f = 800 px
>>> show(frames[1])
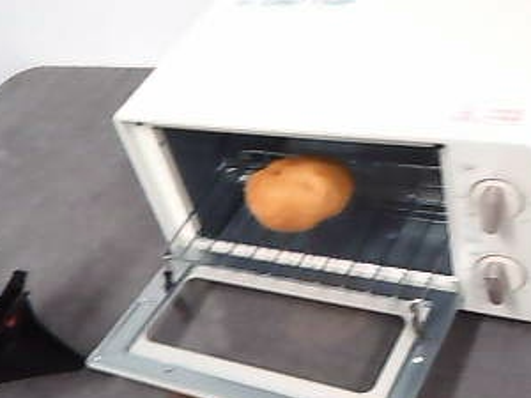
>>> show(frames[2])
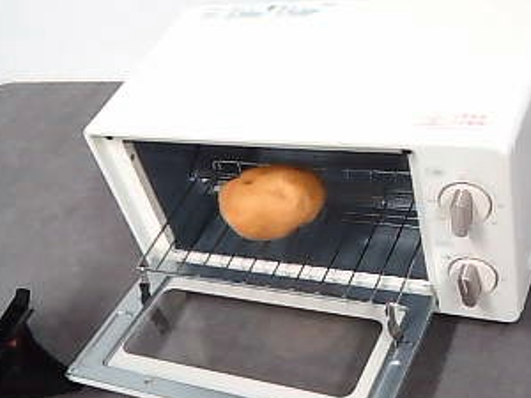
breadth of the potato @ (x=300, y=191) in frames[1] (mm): 63
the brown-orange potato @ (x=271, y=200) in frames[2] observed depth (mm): 665
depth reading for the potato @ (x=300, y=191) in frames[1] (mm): 661
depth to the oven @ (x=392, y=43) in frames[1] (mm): 642
